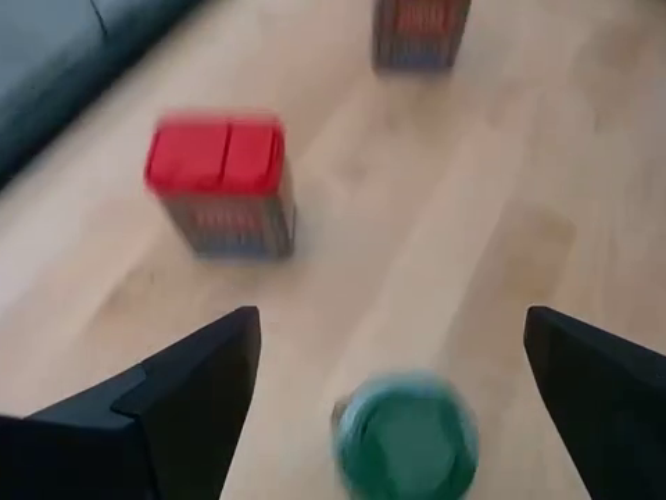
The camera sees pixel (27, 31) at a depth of 39.6 cm.
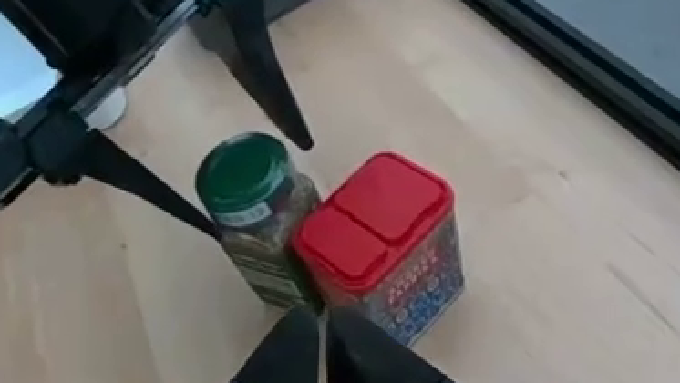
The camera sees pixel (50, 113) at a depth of 21.9 cm.
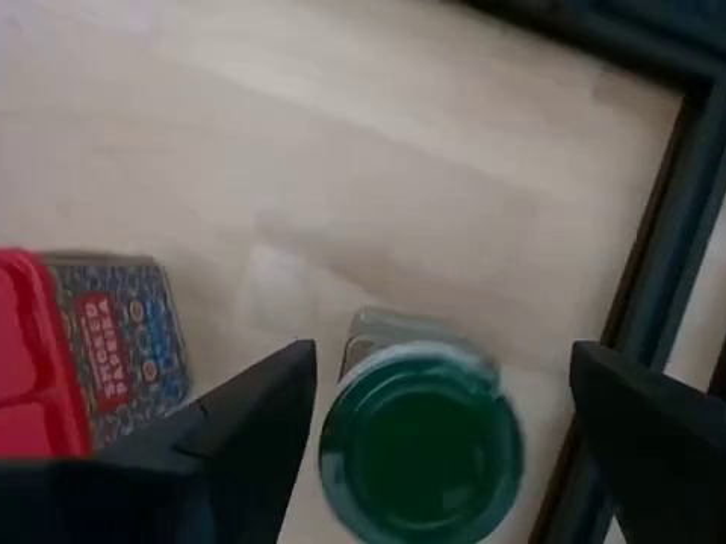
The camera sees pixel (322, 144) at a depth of 20.5 cm.
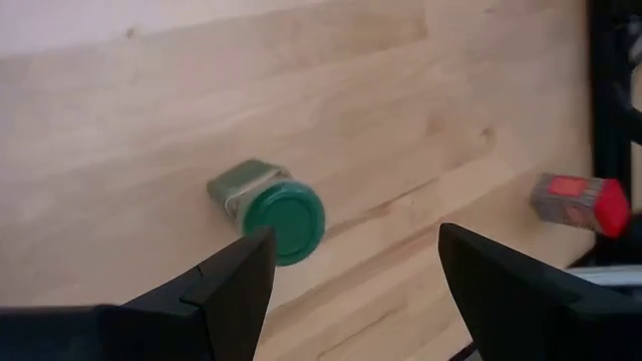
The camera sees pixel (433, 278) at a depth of 37.1 cm.
